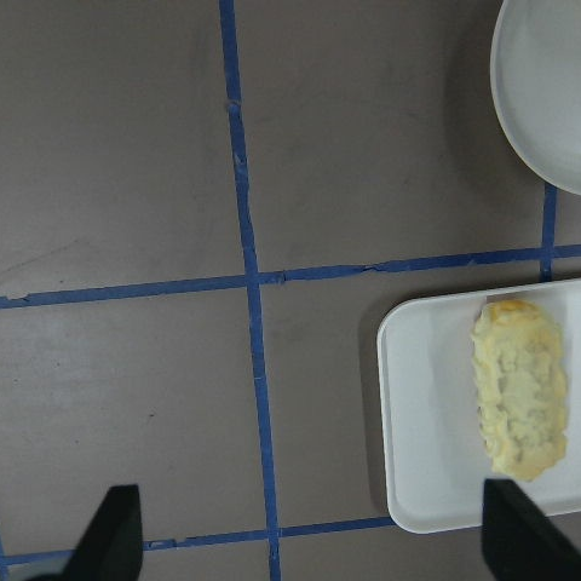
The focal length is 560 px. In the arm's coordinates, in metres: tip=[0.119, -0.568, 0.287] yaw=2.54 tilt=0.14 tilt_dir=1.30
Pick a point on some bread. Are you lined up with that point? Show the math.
Bread: pixel (518, 339)
Spot straight below the gripper: (266, 283)
Offset right in the image ≈ 0.190 m
Offset up in the image ≈ -0.040 m
Image right, in the arm's axes = (cos(yaw), sin(yaw)) = (cos(2.54), sin(2.54)) = (-0.824, 0.566)
Image up, in the arm's axes = (-sin(yaw), cos(yaw)) = (-0.566, -0.824)
Move = offset right · image right + offset up · image up = 0.190 · (-0.824, 0.566) + (-0.040) · (-0.566, -0.824) = (-0.134, 0.140) m
Goal = tip + move = (0.119, -0.568) + (-0.134, 0.140) = (-0.015, -0.428) m
Length of the move = √((-0.134)² + 0.140²) = 0.194 m
Lined up (within 0.02 m)? 0.194 ≥ 0.02, so no
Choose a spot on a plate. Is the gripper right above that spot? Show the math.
Plate: pixel (437, 462)
Spot straight below the gripper: (266, 283)
Offset right in the image ≈ 0.149 m
Offset up in the image ≈ -0.168 m
Image right, in the arm's axes = (cos(yaw), sin(yaw)) = (cos(2.54), sin(2.54)) = (-0.824, 0.566)
Image up, in the arm's axes = (-sin(yaw), cos(yaw)) = (-0.566, -0.824)
Move = offset right · image right + offset up · image up = 0.149 · (-0.824, 0.566) + (-0.168) · (-0.566, -0.824) = (-0.028, 0.223) m
Goal = tip + move = (0.119, -0.568) + (-0.028, 0.223) = (0.091, -0.345) m
Length of the move = √((-0.028)² + 0.223²) = 0.225 m
Lined up (within 0.02 m)? 0.225 ≥ 0.02, so no
